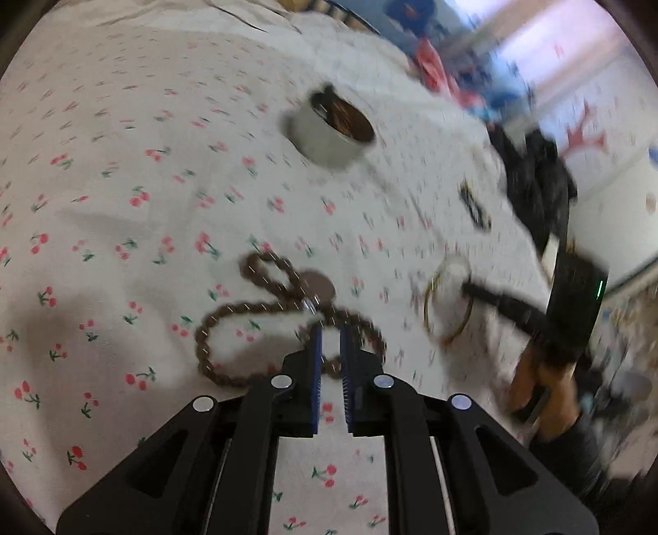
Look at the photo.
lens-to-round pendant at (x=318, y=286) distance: 0.173 metres.
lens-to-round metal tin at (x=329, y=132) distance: 0.233 metres.
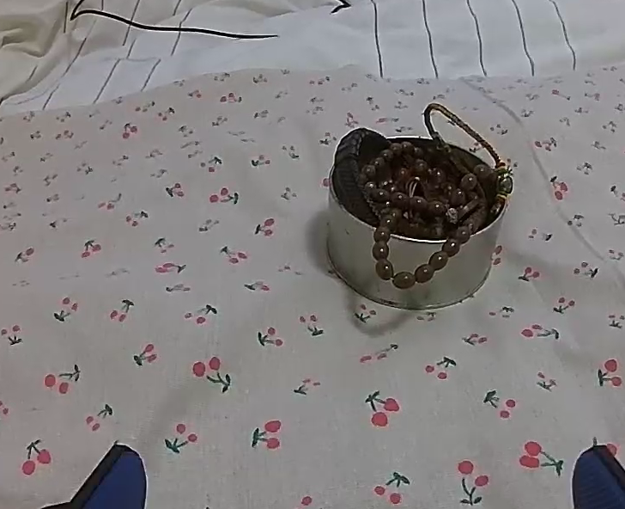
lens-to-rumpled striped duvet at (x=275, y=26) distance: 0.569 metres.
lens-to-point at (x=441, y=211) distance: 0.262 metres.
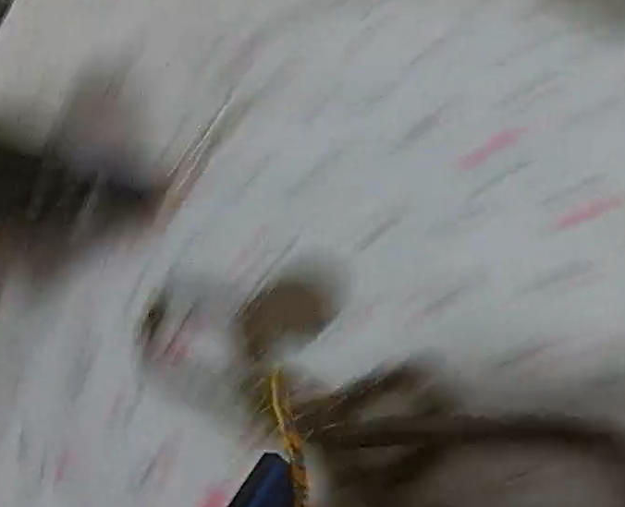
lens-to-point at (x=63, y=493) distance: 0.189 metres.
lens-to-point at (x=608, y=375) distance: 0.131 metres.
